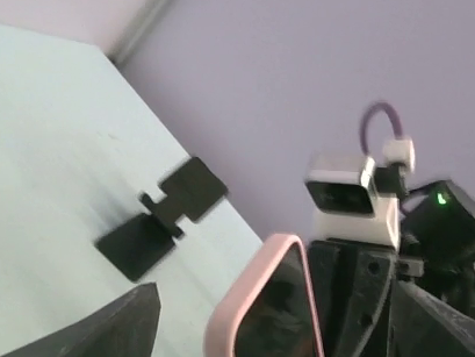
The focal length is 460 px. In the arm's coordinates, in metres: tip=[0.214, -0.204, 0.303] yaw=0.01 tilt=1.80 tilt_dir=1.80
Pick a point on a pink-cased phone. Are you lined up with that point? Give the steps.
Pink-cased phone: at (222, 331)
Spot straight below the gripper: (225, 322)
Error right in the image ≈ 0.002 m
Error up in the image ≈ -0.002 m
Image right, in the arm's axes = (cos(yaw), sin(yaw)) = (cos(0.01), sin(0.01)) = (1.000, 0.010)
Image up, in the arm's axes = (-sin(yaw), cos(yaw)) = (-0.010, 1.000)
Move = error right · image right + error up · image up = 0.002 · (1.000, 0.010) + (-0.002) · (-0.010, 1.000) = (0.002, -0.002) m
Goal = tip + move = (0.214, -0.204) + (0.002, -0.002) = (0.216, -0.206) m
Length of the move = √(0.002² + (-0.002)²) = 0.003 m
Lined up (within 0.02 m)? 0.003 < 0.02, so yes
